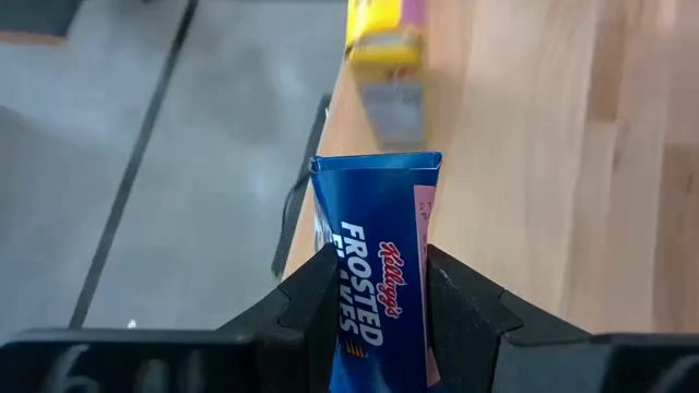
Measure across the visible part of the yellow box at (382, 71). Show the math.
True size: about 3.7 cm
Opposite edges: (351, 72), (423, 70)
Size in pixels = sqrt((423 - 351)^2 + (72 - 70)^2) = 72 px
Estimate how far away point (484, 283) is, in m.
0.077
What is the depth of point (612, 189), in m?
0.370
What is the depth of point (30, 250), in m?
1.683
